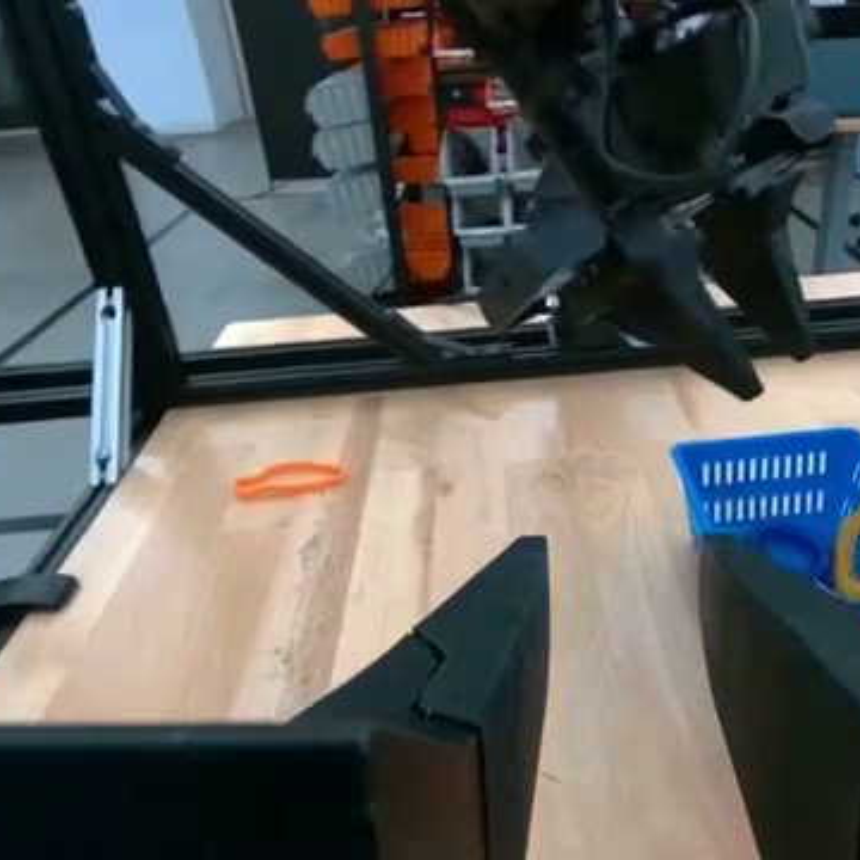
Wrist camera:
left or right the blue tray at pixel <789, 478>: Right.
end effector to the blue tray at pixel <789, 478> axial: 32.6 cm.
